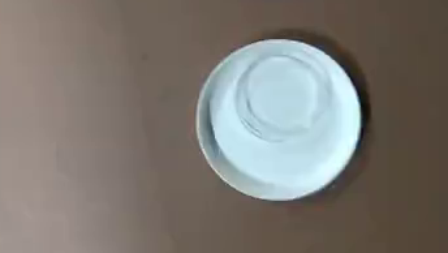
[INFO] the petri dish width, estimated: 7.5 in
